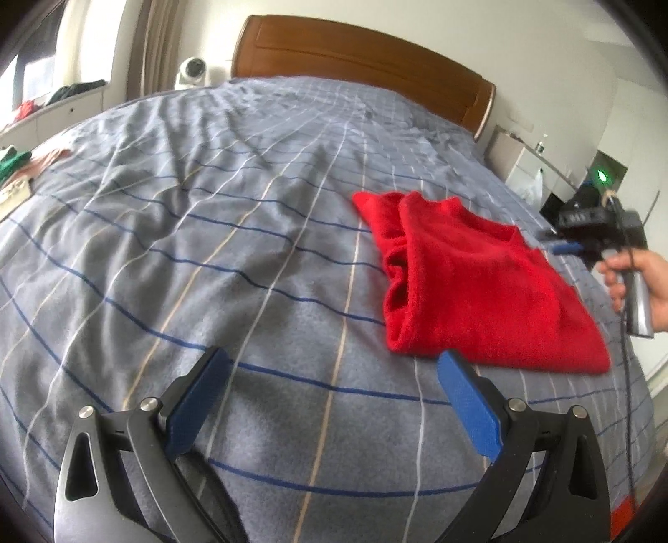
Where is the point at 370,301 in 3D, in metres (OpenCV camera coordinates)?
(0.026, 0.016, 0.168)

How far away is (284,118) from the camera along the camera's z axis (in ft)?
1.772

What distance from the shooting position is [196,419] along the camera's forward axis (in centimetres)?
7.0

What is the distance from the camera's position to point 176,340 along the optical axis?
0.358 ft

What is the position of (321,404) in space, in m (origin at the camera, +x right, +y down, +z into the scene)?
(-0.005, 0.059, 0.109)

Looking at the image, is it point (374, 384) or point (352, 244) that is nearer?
point (374, 384)

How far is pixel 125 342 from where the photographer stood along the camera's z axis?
0.098m

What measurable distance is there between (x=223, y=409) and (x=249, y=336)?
40 mm

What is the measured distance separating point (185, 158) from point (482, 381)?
0.349 meters

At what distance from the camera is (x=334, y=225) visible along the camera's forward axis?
22.4cm

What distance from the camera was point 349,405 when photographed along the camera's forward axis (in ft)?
0.364

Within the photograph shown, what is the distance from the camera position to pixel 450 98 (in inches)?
50.38

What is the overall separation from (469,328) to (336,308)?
8.7cm

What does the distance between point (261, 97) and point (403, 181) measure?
0.718 meters

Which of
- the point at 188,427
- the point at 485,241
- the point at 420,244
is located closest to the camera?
the point at 188,427

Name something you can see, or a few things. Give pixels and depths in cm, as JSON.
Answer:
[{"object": "grey-blue striped blanket", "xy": [209, 234], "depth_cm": 17.1}, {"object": "red knitted sweater", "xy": [472, 280], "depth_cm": 17.0}, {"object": "wooden headboard", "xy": [368, 63], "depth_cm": 119.7}]

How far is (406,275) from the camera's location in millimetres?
172

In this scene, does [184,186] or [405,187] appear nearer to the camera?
[184,186]
